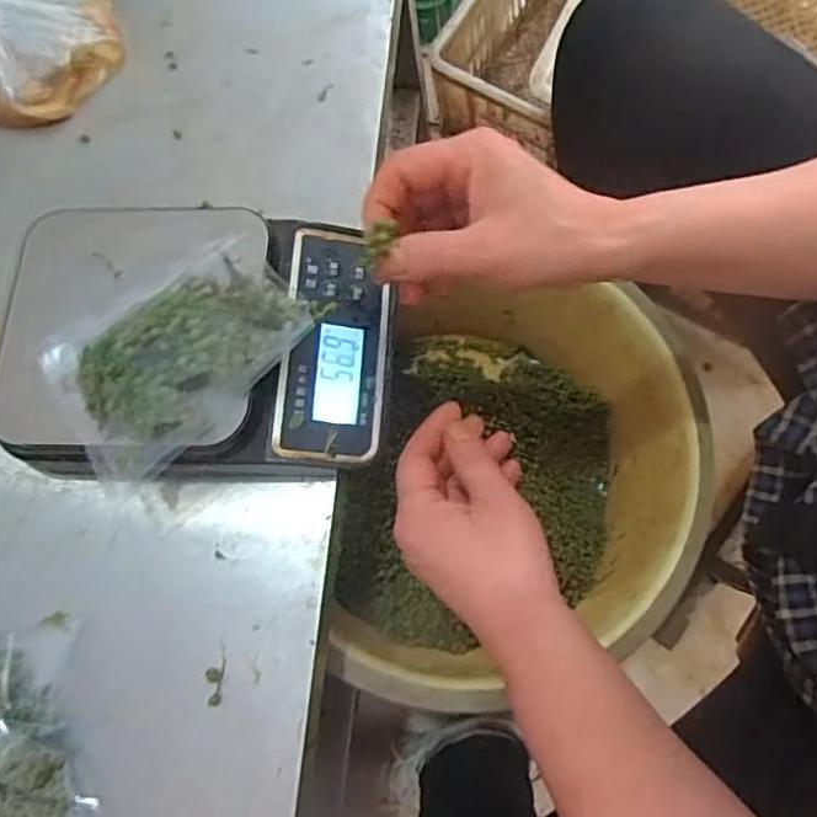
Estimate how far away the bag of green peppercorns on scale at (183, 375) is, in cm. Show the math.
Opposite edges: (86, 452), (326, 308)
Actual size: about 14.7 cm
Apparent size = sqrt((326 - 86)^2 + (452 - 308)^2) = 280 px
Focal length: about 700 px
Distance = focal length * actual size / apparent size = 700 * 14.7 / 280 = 36.8 cm
